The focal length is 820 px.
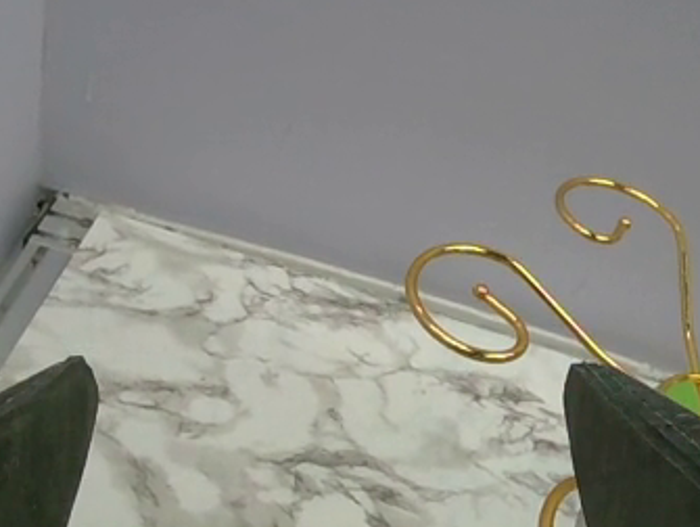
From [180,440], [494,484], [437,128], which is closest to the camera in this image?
[180,440]

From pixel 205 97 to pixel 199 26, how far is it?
6.4 cm

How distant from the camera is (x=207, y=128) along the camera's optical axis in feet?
2.386

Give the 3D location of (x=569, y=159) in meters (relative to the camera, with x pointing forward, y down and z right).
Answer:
(0.699, -0.088, 0.188)

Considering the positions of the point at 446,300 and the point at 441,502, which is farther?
the point at 446,300

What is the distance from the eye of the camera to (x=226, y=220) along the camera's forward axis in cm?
78.9

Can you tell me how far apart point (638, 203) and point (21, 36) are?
53.1 cm

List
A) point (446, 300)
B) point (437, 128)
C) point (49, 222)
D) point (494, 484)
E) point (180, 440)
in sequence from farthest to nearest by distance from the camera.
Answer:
1. point (446, 300)
2. point (49, 222)
3. point (437, 128)
4. point (494, 484)
5. point (180, 440)

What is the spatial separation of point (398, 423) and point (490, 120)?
263mm

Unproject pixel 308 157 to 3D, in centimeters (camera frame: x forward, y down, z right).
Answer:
(73.3, -9.3, -3.7)

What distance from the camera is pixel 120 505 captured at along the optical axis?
21.72 inches

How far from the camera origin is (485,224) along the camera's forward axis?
752 millimetres

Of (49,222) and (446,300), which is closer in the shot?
(49,222)

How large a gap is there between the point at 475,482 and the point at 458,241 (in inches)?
8.99

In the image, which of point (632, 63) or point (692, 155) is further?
point (692, 155)

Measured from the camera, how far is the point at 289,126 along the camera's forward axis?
71.5cm

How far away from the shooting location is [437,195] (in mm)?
739

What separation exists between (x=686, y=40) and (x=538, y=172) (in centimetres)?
15.9

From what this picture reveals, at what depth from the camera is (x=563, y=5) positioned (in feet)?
2.025

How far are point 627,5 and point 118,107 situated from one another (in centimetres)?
43.1

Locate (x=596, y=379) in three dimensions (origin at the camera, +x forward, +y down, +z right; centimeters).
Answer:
(13.2, 1.9, 4.0)

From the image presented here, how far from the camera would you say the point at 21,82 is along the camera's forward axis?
2.207ft

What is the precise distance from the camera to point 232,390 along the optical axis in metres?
0.652
